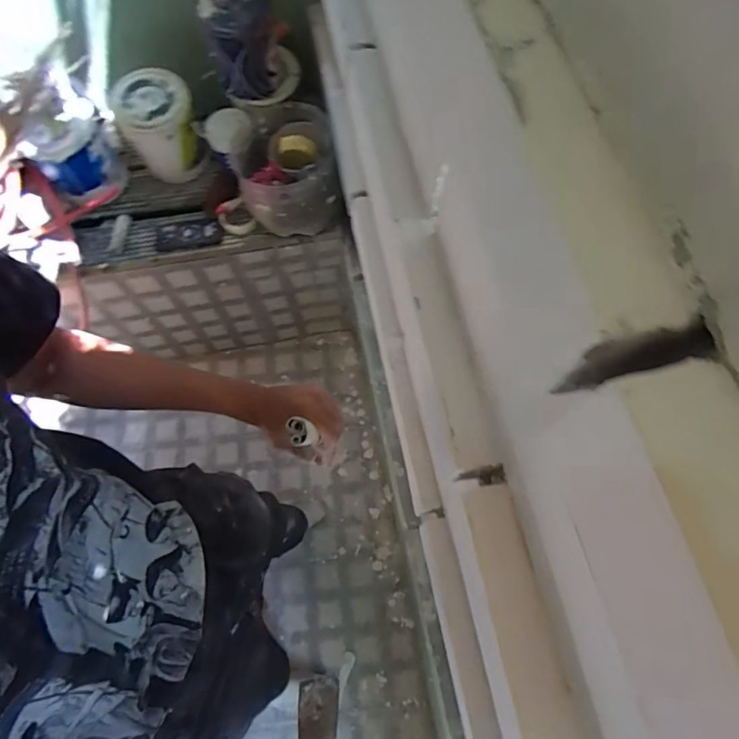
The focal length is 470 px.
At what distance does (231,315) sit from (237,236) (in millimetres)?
312

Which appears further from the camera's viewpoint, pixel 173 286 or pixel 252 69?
pixel 173 286

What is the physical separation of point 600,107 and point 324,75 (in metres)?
0.967

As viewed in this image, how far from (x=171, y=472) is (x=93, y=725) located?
26.3 cm

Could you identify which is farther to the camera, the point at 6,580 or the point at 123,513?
the point at 123,513

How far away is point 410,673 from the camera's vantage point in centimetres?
131.0

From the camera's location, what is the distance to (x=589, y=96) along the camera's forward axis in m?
0.217

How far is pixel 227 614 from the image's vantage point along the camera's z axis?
1.682 feet

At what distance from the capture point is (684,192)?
0.588 ft

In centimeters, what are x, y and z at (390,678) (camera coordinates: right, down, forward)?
(5.7, 86.4, 131.2)

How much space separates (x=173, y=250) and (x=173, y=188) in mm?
211

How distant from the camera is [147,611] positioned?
40.5cm

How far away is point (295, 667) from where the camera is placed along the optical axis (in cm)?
131.3

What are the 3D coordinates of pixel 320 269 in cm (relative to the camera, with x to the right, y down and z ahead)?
(-13.8, -28.3, 133.1)

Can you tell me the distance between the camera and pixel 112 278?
1.161m

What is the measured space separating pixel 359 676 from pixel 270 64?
1.570 m

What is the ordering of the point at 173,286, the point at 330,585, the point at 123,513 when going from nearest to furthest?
the point at 123,513
the point at 173,286
the point at 330,585

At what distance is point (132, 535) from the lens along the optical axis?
1.362 ft

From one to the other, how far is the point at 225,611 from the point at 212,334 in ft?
3.676

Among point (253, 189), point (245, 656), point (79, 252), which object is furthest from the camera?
point (79, 252)

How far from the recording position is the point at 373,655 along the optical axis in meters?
1.337

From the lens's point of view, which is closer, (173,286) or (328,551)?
(173,286)

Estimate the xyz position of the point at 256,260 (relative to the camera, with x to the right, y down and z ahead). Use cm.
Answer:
(-29.2, -28.1, 121.4)
